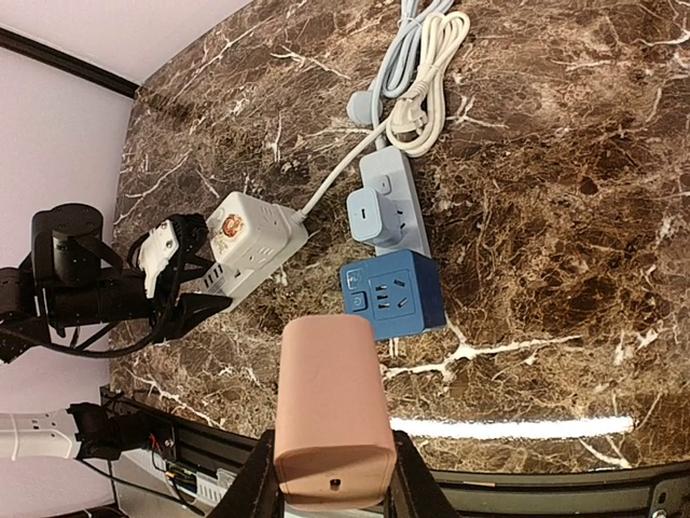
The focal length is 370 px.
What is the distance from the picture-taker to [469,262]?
30.9cm

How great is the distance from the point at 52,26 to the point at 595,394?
105.5cm

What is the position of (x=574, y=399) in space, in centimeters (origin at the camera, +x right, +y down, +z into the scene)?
(19.5, 11.4, 24.3)

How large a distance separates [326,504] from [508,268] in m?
0.261

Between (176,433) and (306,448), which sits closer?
(306,448)

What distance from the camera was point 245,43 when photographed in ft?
1.738

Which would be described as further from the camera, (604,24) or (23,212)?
(23,212)

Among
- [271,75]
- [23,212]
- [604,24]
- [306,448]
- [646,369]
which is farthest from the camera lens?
[23,212]

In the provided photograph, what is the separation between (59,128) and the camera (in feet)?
2.069

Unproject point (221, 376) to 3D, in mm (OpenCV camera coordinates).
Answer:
(-149, 152, 454)

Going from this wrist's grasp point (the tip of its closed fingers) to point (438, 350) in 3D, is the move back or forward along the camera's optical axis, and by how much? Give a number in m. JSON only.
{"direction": "forward", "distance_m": 0.220}

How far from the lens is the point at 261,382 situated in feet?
1.367

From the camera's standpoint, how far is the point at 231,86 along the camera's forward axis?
52.8 centimetres

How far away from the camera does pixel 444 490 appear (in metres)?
0.285

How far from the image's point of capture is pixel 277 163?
44.6 cm

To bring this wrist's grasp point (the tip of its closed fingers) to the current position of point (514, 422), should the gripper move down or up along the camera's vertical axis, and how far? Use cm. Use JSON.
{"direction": "down", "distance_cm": 8.5}

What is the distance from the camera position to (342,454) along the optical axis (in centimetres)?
7.2

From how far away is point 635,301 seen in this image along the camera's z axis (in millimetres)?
226

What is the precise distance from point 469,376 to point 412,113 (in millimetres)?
235

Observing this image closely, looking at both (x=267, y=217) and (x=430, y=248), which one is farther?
(x=267, y=217)

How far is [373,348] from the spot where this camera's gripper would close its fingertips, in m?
0.030

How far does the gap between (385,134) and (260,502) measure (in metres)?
0.348

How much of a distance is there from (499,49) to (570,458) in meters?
0.388

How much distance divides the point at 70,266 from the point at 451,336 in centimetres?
34.4

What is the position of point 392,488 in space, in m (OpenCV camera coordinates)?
(0.014, 0.055, 0.077)

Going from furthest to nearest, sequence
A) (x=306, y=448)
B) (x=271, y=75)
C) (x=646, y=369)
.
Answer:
1. (x=271, y=75)
2. (x=646, y=369)
3. (x=306, y=448)

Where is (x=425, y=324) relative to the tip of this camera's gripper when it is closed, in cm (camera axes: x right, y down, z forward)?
(6.0, -0.9, 14.7)
